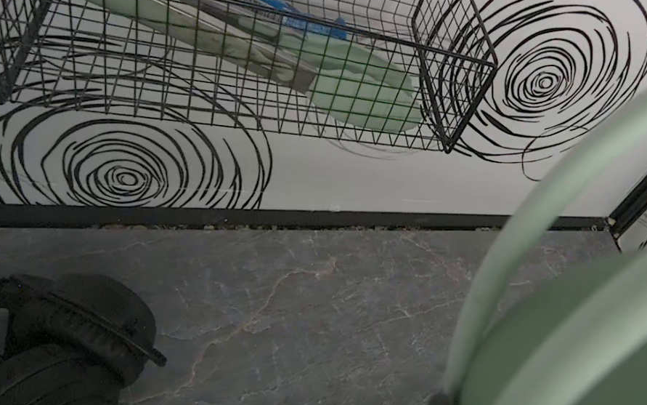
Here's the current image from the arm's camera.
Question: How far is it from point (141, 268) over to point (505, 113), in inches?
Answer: ~17.6 in

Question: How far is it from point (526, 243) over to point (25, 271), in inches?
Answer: ~23.2 in

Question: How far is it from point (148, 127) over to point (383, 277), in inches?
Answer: ~12.3 in

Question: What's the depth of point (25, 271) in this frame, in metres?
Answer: 0.585 m, roughly.

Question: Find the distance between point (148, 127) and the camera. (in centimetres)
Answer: Depth: 59.5 cm.

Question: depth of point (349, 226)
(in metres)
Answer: I'd estimate 0.698 m.

